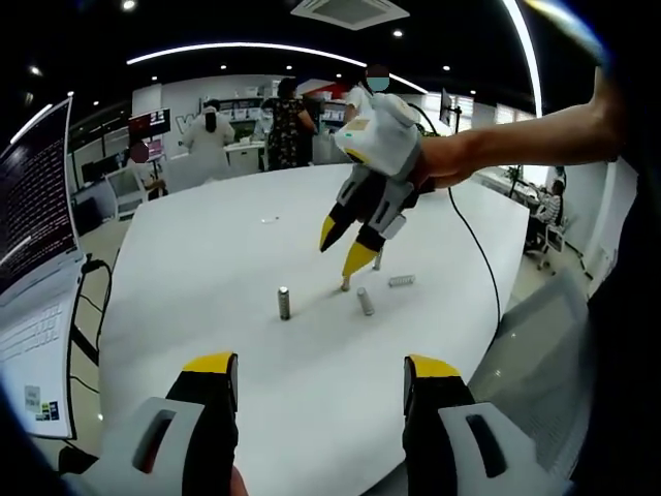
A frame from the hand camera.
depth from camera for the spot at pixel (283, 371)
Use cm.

24.3 cm

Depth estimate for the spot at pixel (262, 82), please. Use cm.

423.4 cm

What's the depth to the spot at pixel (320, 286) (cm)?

38.0 cm

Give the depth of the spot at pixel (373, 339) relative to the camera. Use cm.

29.0 cm

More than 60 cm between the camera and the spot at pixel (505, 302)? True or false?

False

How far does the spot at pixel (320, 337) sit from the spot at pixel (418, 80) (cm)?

669.2 cm

